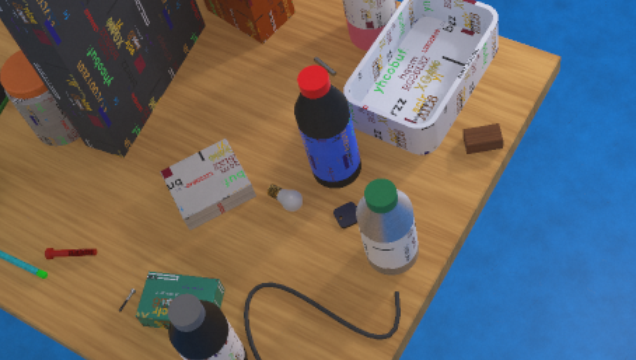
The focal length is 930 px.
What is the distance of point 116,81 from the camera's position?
1.007 meters

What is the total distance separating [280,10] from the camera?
1.111m

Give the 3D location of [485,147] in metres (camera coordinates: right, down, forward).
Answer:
(0.178, -0.034, 0.987)

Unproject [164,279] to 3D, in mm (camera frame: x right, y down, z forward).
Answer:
(-155, 101, 946)

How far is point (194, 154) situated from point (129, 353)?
0.224 m

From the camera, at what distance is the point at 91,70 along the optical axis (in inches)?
37.77

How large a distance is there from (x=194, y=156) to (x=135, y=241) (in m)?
0.112

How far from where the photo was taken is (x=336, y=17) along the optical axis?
3.687 feet

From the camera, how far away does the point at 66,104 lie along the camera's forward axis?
1001 millimetres

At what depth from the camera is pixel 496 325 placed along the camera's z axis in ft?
5.631

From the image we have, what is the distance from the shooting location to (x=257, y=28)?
1.096m

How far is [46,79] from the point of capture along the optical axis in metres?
0.966

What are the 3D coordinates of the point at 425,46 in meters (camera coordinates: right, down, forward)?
(0.125, -0.155, 1.076)

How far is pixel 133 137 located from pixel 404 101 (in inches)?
12.33

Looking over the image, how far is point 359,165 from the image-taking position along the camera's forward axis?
99.7cm
